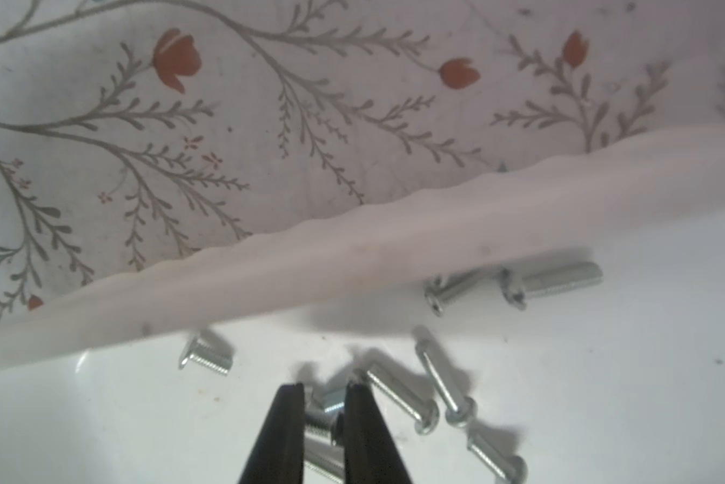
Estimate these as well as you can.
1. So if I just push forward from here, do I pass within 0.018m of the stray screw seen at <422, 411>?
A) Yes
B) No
B
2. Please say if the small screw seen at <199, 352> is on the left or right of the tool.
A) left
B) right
A
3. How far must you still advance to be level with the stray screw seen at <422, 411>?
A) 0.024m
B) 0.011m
B
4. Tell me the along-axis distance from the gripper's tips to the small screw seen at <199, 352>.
0.023m.
